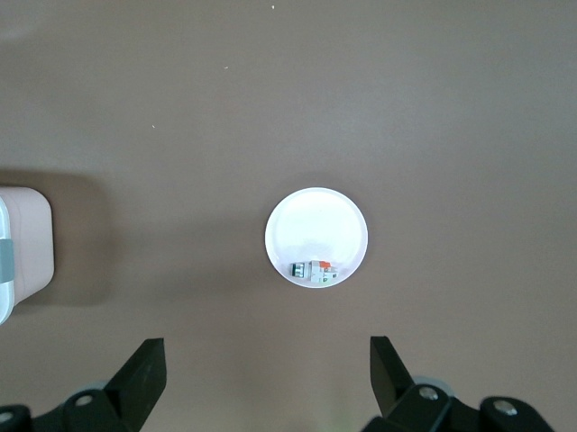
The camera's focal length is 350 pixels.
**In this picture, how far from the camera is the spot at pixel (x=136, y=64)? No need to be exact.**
0.61 meters

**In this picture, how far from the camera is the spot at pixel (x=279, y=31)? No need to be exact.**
0.60 meters

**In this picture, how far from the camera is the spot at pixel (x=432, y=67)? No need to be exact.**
0.60 meters

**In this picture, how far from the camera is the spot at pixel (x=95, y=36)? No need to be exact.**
0.61 meters

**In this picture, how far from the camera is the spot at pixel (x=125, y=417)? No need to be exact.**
0.12 meters

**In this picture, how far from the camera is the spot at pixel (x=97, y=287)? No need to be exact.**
0.67 meters

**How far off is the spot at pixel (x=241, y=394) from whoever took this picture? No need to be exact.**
0.69 meters

